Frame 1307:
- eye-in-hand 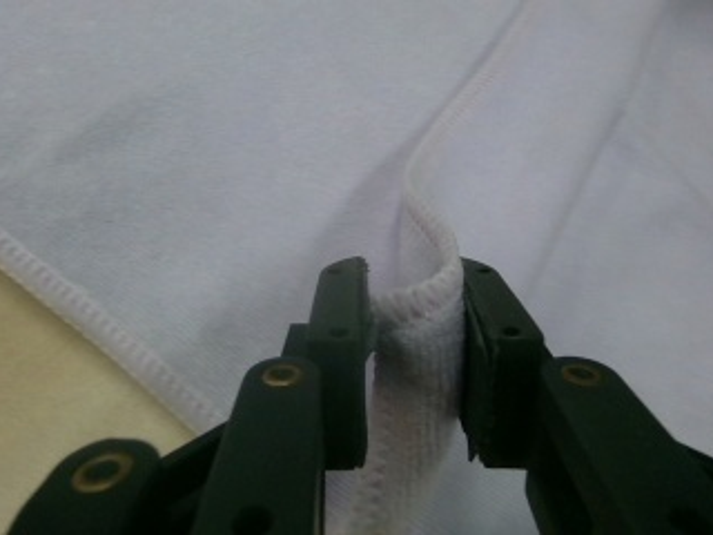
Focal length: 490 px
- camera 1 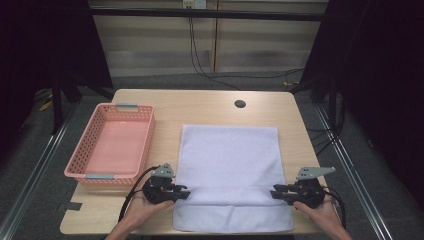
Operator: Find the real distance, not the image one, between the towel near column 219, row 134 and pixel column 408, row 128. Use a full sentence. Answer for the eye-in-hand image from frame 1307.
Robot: Pixel column 408, row 128 lies at a distance from the towel near column 219, row 134 of about 7 cm.
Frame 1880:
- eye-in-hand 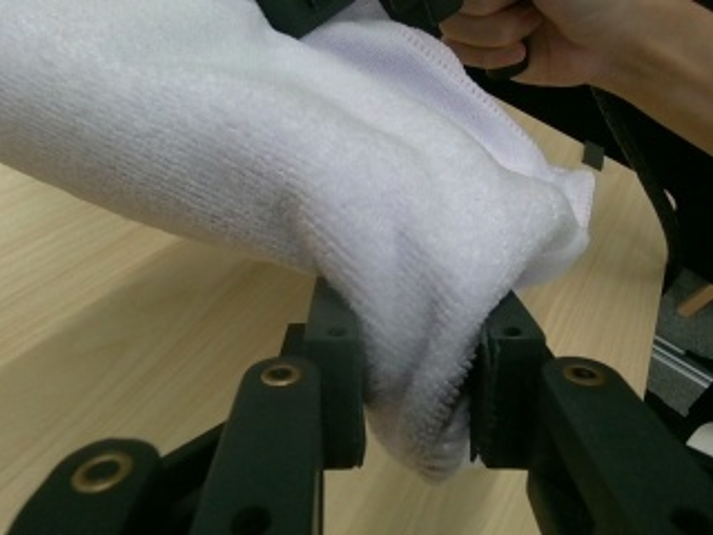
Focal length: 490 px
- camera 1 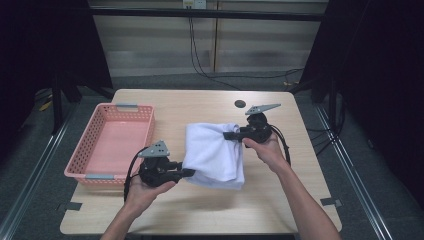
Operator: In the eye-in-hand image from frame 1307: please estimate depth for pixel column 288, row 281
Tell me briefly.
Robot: Pixel column 288, row 281 is at a depth of 13 cm.
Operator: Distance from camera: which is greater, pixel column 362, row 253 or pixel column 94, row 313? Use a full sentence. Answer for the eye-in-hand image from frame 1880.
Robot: Of pixel column 362, row 253 and pixel column 94, row 313, the one with the larger depth is pixel column 94, row 313.
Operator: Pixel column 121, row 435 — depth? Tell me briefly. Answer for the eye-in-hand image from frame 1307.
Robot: The depth at pixel column 121, row 435 is 11 cm.
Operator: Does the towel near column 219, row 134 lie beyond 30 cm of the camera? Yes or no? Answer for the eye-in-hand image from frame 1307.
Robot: no
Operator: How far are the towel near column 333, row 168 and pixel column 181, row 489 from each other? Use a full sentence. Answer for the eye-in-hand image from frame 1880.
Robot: distance from the towel near column 333, row 168 to pixel column 181, row 489 is roughly 6 cm
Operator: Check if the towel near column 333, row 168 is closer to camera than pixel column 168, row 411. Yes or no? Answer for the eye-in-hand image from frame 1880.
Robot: yes
